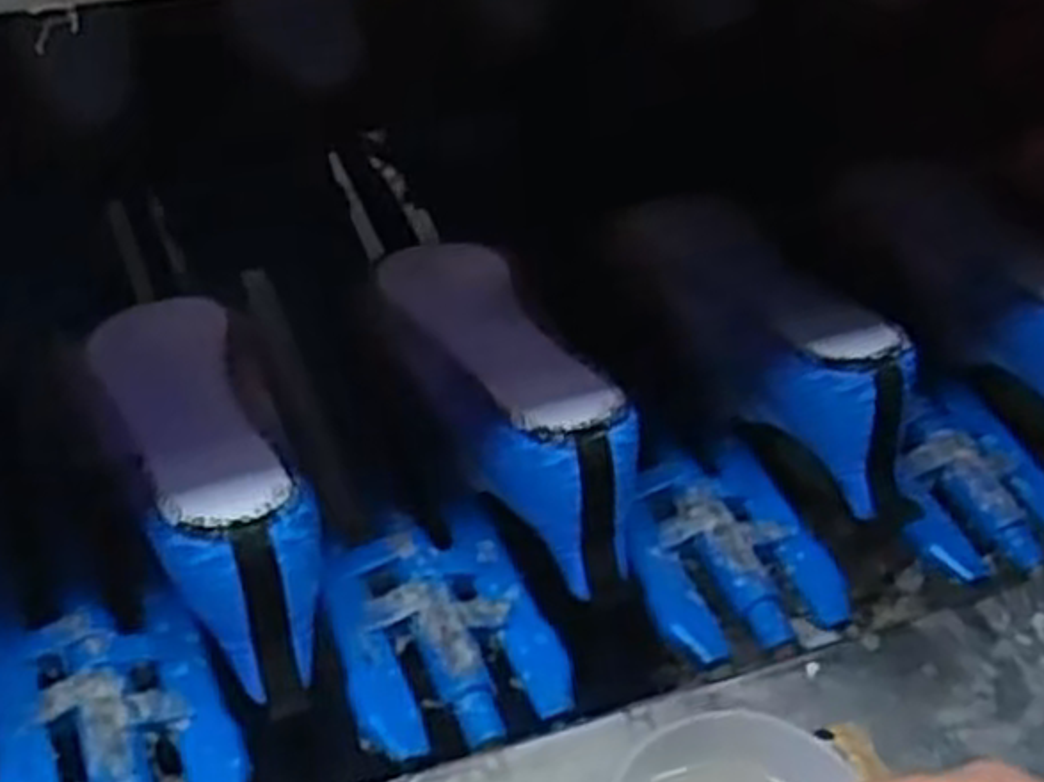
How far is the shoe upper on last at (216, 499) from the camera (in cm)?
59.6
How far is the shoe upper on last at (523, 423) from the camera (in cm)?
64.7
